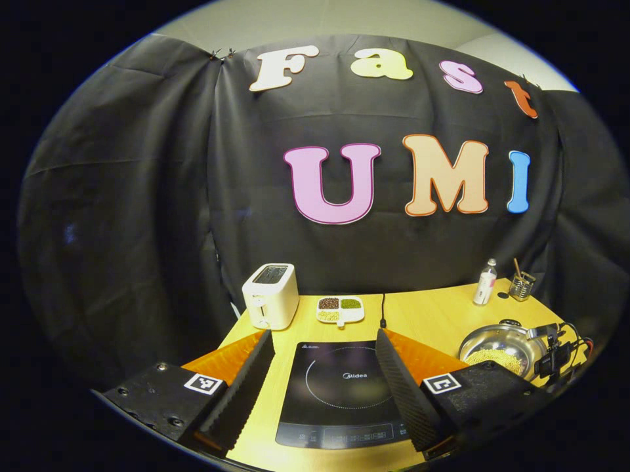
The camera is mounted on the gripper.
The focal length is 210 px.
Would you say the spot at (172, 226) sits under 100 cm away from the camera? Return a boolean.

true

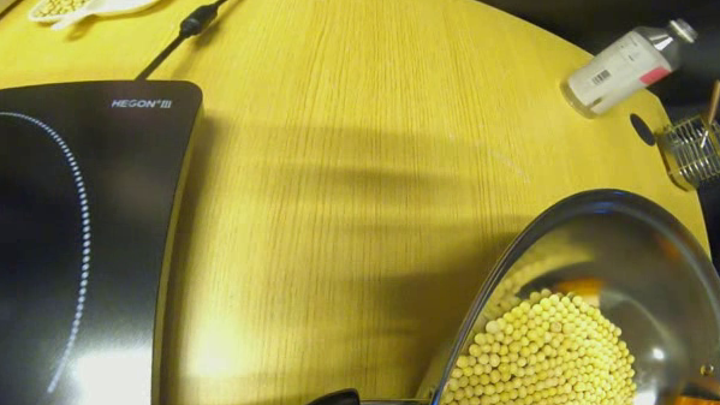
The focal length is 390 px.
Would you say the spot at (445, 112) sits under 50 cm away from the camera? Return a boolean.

true

